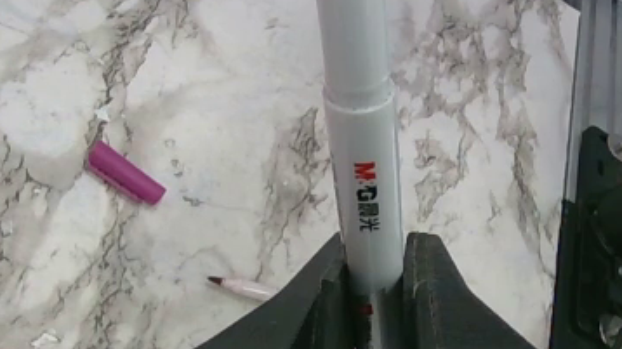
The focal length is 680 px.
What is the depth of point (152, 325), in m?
0.322
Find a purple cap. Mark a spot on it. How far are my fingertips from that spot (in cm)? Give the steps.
Where the fingertips would meet: pixel (381, 248), depth ≈ 14.9 cm
Purple cap: pixel (108, 164), depth ≈ 33.9 cm
Ahead = object depth - fingertip depth = 33.9 - 14.9 = 19.0 cm
Right of the fingertips ≈ -14.6 cm
Down from the fingertips ≈ -1.8 cm
Straight-line distance = √(ahead² + right² + down²) = √(19.0² + (-14.6)² + (-1.8)²) = 24.0 cm
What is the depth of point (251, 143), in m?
0.403
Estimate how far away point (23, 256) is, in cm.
30.6
